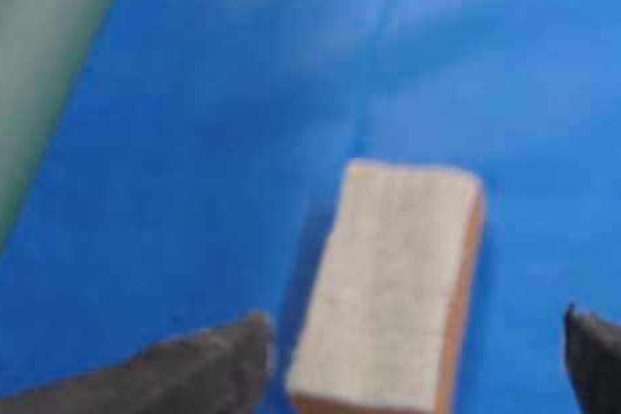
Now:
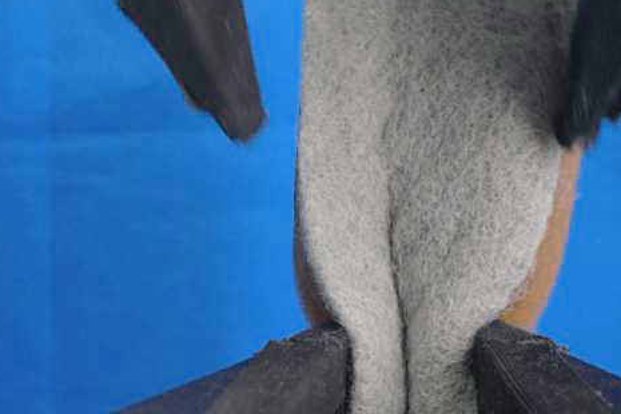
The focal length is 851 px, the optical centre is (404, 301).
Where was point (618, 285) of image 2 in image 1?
out of view
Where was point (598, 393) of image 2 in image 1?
on the gripper
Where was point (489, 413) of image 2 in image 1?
on the gripper
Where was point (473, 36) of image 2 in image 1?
out of view
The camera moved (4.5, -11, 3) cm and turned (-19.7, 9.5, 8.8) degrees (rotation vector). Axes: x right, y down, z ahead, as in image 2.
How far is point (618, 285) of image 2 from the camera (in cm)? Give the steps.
Same point in image 1: out of view, so can't triangulate
Depth ≈ 27.9 cm
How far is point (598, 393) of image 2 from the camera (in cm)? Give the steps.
Same point in image 1: it moves with the camera, so can't triangulate
Depth ≈ 10.7 cm
